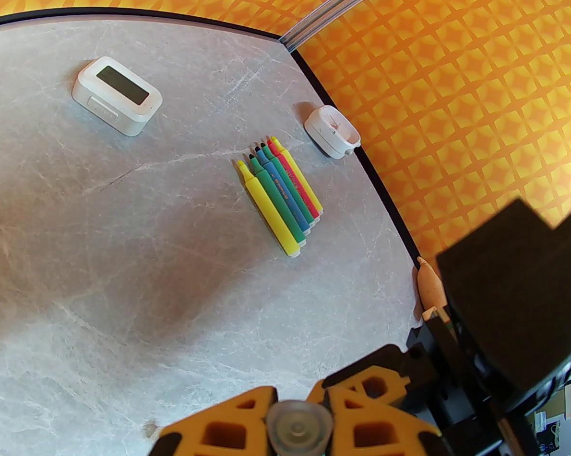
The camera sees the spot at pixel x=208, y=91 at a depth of 0.375 m.
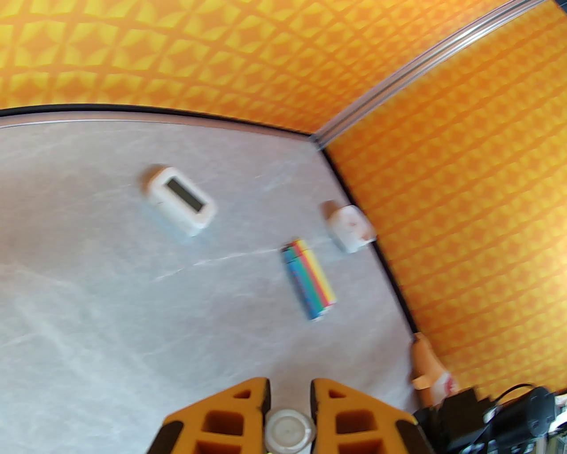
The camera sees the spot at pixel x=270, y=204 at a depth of 0.500 m.
